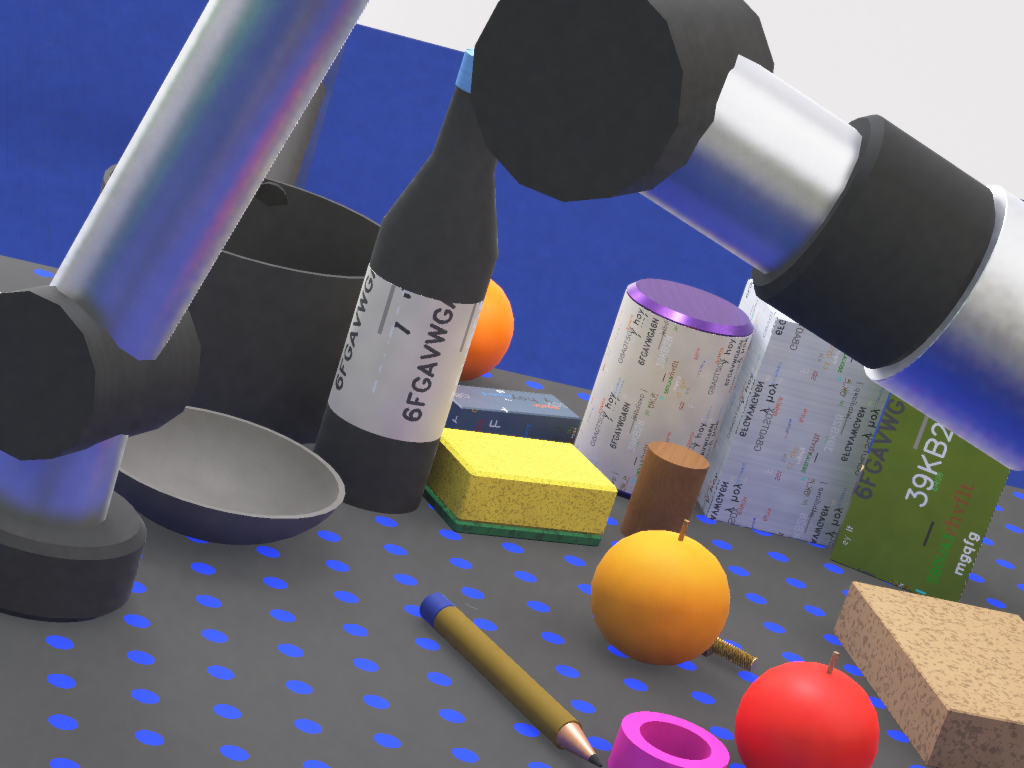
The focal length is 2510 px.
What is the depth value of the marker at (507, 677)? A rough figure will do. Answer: 1.1 m.
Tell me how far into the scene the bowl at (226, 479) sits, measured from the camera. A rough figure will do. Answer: 1.2 m.
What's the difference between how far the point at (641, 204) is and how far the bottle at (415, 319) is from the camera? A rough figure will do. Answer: 3.7 m.
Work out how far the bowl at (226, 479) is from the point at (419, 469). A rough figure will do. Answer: 0.1 m.
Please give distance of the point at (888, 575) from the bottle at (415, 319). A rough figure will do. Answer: 0.3 m.
